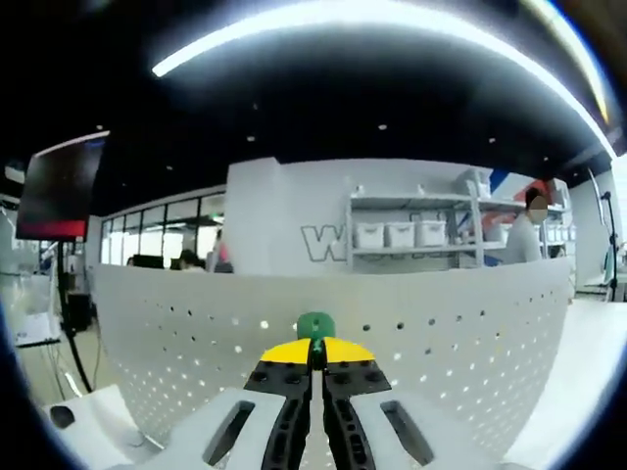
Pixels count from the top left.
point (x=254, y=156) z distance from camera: 8.9 ft
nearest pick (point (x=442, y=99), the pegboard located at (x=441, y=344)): The pegboard located at (x=441, y=344)
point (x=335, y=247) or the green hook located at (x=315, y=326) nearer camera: The green hook located at (x=315, y=326)
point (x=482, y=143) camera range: 6.8 ft
